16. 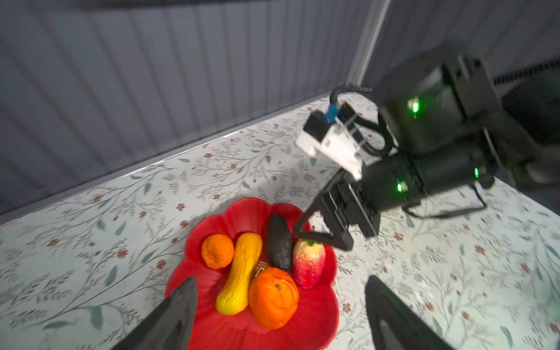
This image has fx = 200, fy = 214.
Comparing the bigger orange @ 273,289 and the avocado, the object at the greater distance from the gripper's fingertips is the avocado.
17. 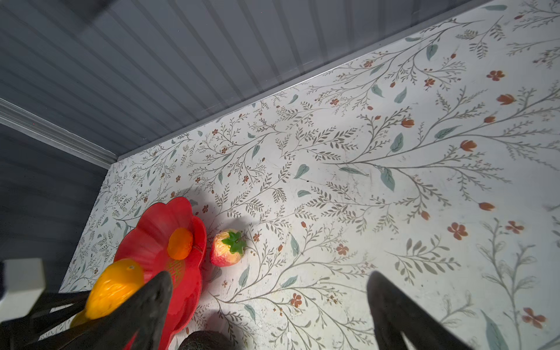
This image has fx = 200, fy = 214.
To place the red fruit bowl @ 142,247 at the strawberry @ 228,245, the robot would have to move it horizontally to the right in the image.
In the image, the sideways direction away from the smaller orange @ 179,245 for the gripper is right.
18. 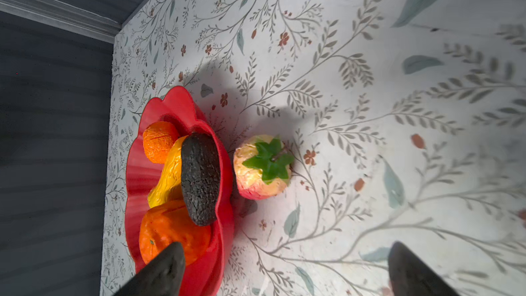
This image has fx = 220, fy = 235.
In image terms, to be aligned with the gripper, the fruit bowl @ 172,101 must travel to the right.
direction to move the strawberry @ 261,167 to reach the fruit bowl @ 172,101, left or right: left
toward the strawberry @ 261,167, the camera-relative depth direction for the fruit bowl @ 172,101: closer
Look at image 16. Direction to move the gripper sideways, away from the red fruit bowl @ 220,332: right.
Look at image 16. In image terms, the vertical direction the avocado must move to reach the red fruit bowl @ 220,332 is down.
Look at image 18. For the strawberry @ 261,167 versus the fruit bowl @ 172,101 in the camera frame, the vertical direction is down.
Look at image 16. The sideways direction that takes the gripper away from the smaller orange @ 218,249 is right.
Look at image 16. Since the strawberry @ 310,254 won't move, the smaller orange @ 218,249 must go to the right in the image to meet it.
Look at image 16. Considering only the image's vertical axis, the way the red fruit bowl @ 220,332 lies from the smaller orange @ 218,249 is down.
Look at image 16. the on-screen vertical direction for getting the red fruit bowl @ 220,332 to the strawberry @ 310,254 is up
